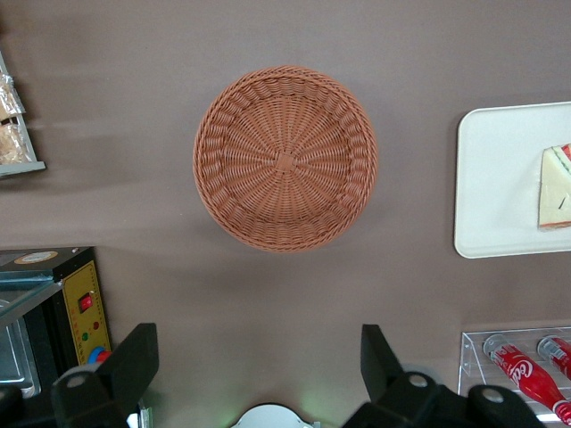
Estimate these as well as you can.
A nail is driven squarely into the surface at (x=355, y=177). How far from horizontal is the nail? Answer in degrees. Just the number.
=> 35
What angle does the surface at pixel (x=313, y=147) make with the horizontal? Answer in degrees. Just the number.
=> 1
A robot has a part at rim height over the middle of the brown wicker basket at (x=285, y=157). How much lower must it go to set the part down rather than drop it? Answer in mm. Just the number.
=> 46
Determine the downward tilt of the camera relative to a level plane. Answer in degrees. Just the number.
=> 77
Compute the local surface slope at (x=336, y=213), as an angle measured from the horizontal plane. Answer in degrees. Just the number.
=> 49
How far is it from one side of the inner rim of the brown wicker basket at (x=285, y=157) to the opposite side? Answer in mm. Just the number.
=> 274
